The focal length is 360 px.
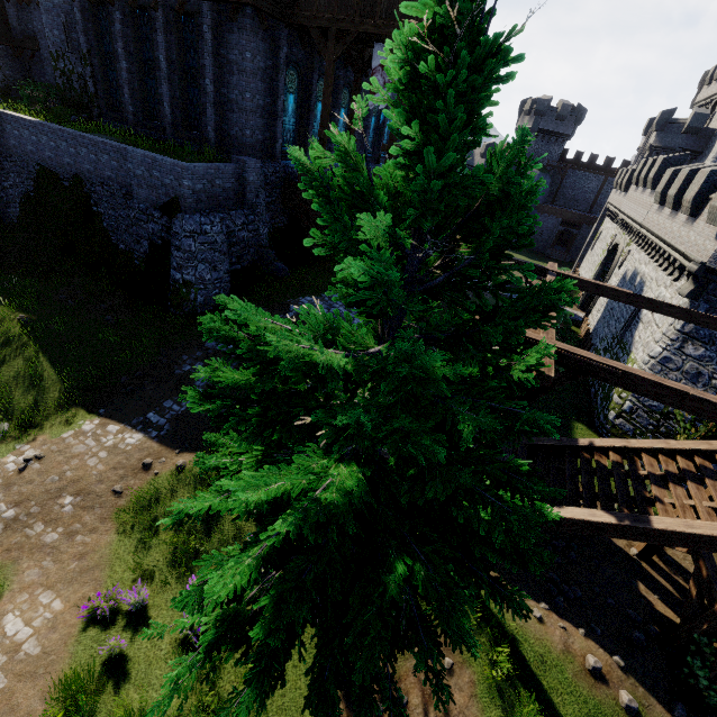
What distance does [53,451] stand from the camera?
37.3ft

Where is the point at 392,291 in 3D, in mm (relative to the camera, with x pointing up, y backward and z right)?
(512, -2748, 259)

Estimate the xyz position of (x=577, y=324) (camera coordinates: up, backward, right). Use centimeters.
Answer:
(286, -2989, 1813)

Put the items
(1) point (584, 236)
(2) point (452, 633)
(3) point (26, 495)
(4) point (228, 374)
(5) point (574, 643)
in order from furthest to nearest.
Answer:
(1) point (584, 236) > (3) point (26, 495) > (5) point (574, 643) > (4) point (228, 374) > (2) point (452, 633)

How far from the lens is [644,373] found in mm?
5997

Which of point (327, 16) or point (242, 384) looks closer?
point (242, 384)

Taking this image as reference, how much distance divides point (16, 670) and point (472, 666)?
9.05 meters

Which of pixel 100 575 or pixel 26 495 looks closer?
pixel 100 575

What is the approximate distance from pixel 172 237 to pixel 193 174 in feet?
9.30

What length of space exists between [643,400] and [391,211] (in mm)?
17723

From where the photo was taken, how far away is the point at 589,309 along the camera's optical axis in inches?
1125

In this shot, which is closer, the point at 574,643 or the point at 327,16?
the point at 574,643

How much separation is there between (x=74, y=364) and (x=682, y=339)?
24194 mm

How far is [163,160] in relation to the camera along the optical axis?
49.4 feet

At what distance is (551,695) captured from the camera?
7453mm

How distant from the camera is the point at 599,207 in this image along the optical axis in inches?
2024

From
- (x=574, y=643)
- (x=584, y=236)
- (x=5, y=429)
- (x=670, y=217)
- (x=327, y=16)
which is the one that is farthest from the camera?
(x=584, y=236)

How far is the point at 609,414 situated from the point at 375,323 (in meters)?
17.3

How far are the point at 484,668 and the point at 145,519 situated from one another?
9179mm

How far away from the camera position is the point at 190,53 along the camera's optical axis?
690 inches

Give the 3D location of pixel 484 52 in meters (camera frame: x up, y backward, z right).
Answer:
(2.12, -2.49, 0.87)

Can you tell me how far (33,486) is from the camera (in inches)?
407

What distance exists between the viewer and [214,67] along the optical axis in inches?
668
